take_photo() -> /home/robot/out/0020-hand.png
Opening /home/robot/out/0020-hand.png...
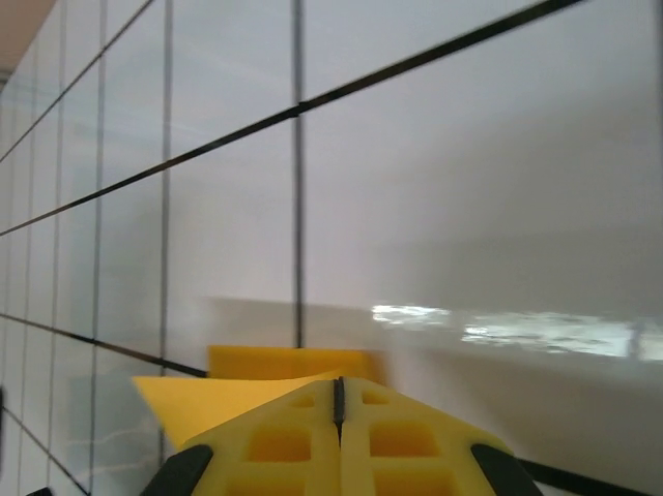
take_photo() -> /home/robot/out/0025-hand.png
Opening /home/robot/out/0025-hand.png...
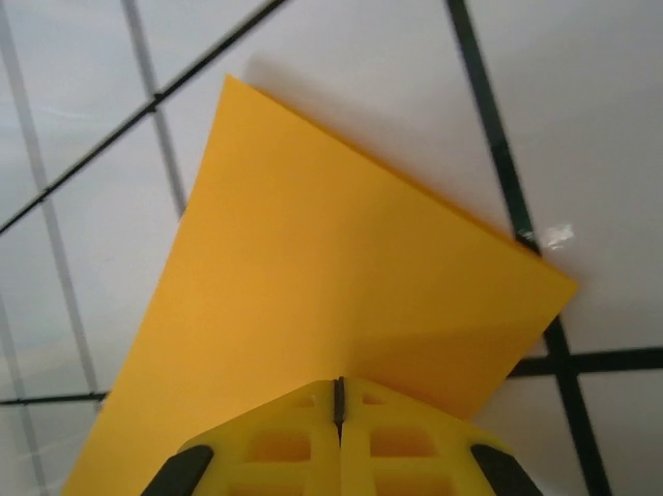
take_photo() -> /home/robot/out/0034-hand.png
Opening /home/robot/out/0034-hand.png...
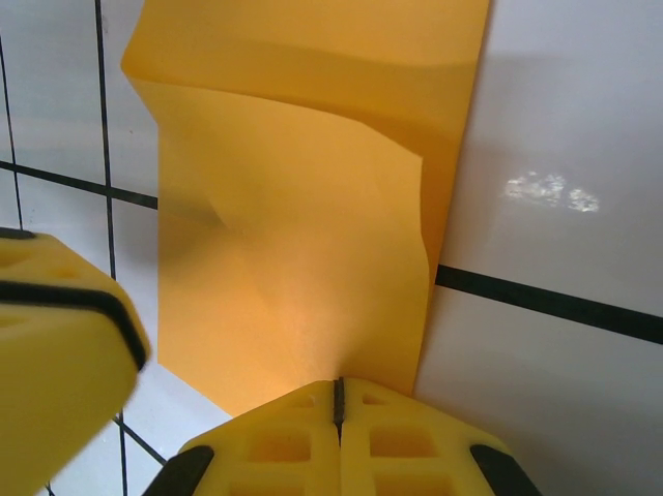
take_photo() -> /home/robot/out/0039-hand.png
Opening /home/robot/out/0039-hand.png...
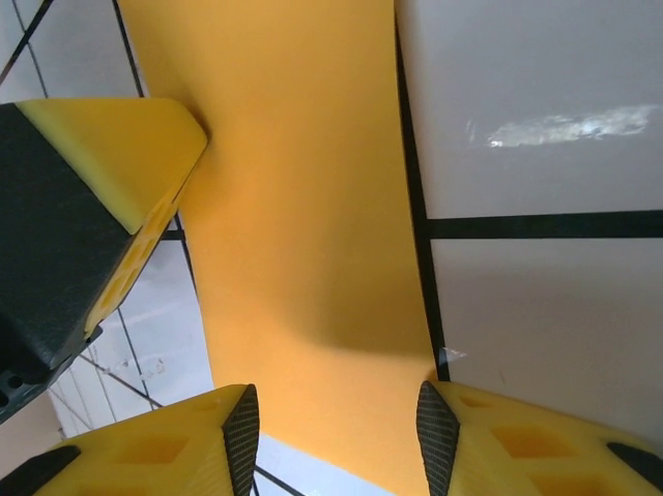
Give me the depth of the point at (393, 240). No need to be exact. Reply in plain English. The camera is separated from the point at (393, 240) by 9cm.
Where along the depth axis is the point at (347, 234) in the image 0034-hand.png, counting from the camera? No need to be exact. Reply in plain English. The distance between the lens and the point at (347, 234) in the image 0034-hand.png is 9cm.
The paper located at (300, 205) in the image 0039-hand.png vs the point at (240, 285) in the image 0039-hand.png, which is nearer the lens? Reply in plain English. Between the paper located at (300, 205) in the image 0039-hand.png and the point at (240, 285) in the image 0039-hand.png, the lens is nearest to the paper located at (300, 205) in the image 0039-hand.png.
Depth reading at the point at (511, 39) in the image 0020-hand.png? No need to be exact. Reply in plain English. The camera sees the point at (511, 39) in the image 0020-hand.png at a depth of 9cm.
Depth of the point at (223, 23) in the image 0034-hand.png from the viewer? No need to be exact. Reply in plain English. Looking through the camera, the point at (223, 23) in the image 0034-hand.png is about 10cm away.
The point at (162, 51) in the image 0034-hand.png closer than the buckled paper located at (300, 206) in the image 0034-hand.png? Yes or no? No.
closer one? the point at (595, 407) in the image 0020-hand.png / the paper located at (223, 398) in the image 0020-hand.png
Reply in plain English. Of the point at (595, 407) in the image 0020-hand.png and the paper located at (223, 398) in the image 0020-hand.png, the lower depth value goes to the point at (595, 407) in the image 0020-hand.png.
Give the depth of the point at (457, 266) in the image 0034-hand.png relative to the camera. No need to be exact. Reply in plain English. Judging by eye, the point at (457, 266) in the image 0034-hand.png is 7cm from the camera.
